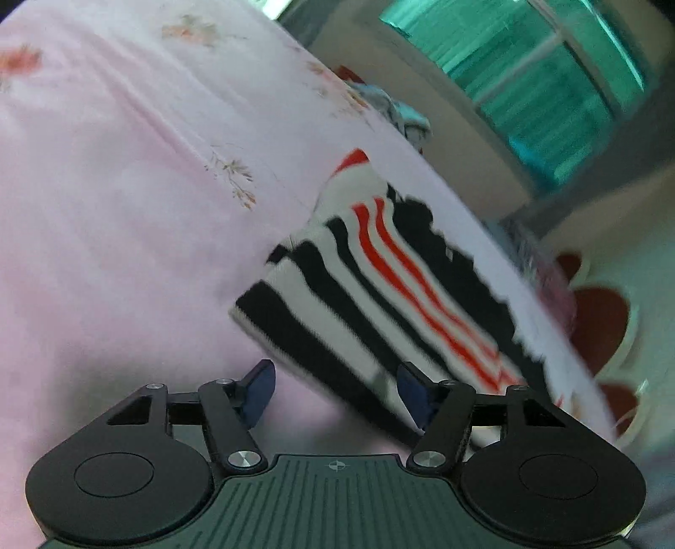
**Camera-wise, pixel <119, 375> or pixel <324, 173>, which is closer?
Options: pixel <324, 173> | pixel <119, 375>**
pixel <119, 375>

**Pixel <446, 205> is how far from the camera?
Options: 0.23 m | 1.11 m | 0.51 m**
0.51 m

**How far does pixel <119, 375> sit from pixel <446, 205>?
Options: 0.30 m | 0.53 m**
0.53 m

